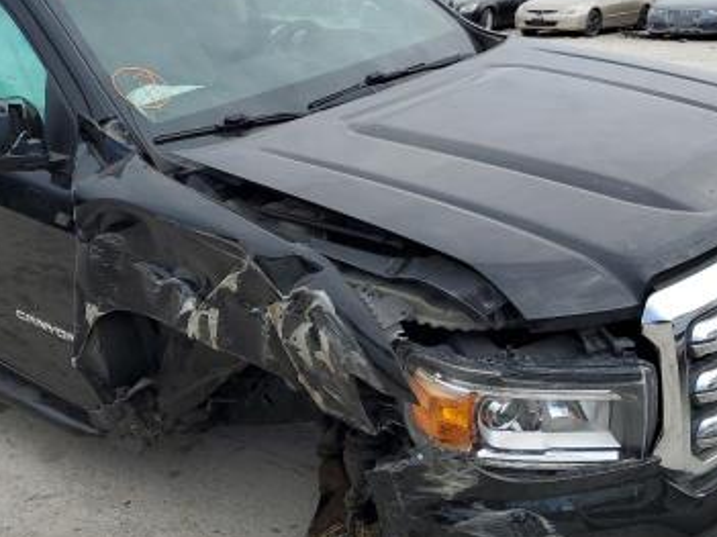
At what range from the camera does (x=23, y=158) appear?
2882 mm

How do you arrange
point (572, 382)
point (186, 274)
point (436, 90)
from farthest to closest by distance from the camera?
point (436, 90) > point (186, 274) > point (572, 382)

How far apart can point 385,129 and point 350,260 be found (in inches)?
25.9

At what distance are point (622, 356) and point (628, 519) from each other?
1.09 feet

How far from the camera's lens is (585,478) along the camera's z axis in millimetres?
2166

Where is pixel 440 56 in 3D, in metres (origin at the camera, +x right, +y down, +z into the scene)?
(0.29, -0.75, 3.68)

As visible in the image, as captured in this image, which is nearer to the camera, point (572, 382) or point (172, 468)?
point (572, 382)

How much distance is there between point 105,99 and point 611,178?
4.55 feet

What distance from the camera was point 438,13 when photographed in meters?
4.05

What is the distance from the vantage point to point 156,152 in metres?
2.79

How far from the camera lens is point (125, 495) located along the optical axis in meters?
3.55

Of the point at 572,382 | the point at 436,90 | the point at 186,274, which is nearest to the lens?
the point at 572,382

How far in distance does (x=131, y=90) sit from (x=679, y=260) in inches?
62.1

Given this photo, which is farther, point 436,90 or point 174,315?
point 436,90

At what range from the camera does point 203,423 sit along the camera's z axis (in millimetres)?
3110

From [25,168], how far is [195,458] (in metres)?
1.32

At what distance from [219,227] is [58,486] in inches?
63.2

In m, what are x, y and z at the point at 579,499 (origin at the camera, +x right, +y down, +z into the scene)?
(0.44, 0.46, 2.17)

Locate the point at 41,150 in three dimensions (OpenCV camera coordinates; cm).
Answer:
(-90, -34, 292)

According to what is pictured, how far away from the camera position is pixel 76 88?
2.92 meters

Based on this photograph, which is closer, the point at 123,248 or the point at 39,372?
the point at 123,248

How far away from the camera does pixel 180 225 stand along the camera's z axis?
8.30ft

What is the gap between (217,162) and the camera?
2691 mm
